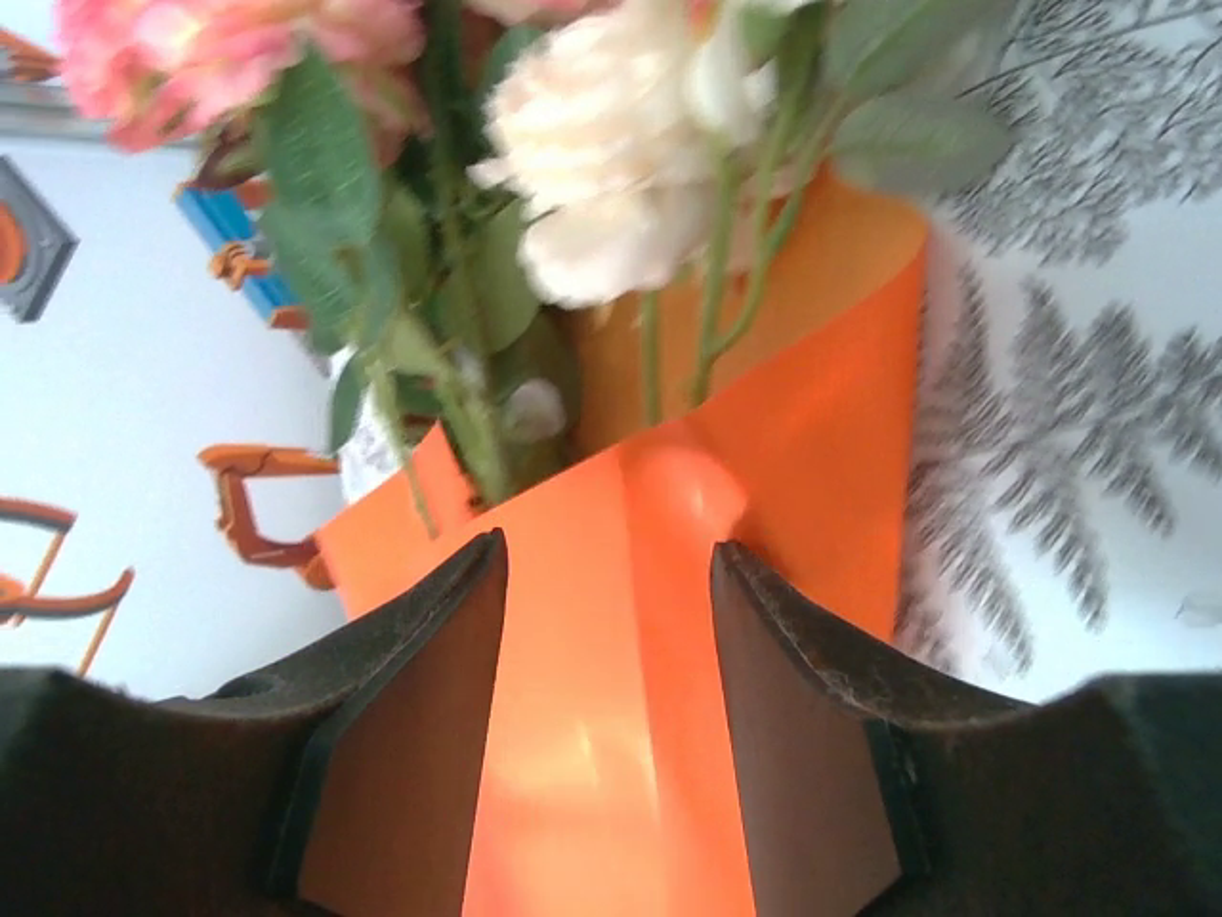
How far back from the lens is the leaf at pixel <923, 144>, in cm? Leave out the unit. 14.4
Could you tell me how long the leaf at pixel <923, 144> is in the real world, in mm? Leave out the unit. 31
